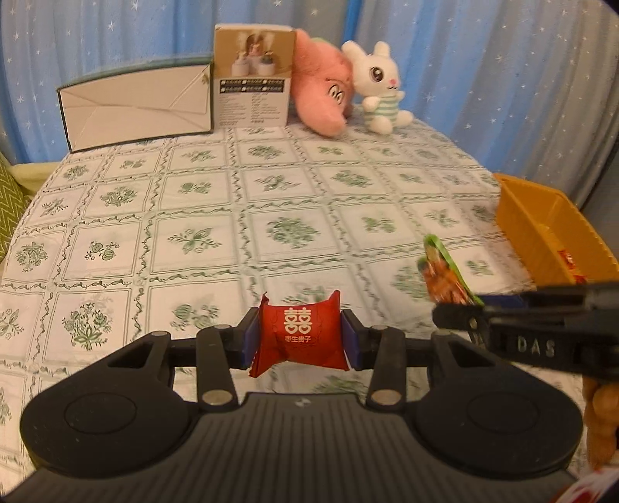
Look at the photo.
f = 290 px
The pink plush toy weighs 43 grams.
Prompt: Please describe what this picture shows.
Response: A black robot gripper is around a small red packet over a table with a green-and-white floral cover, with boxes and plush toys at the back, an orange-yellow bin on the right and blue starry curtains behind.

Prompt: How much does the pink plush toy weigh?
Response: 43 grams

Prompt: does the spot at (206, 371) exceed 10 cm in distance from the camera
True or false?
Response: False.

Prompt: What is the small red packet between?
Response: The two gripper jaws

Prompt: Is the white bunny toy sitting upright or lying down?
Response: The white bunny toy is sitting upright.

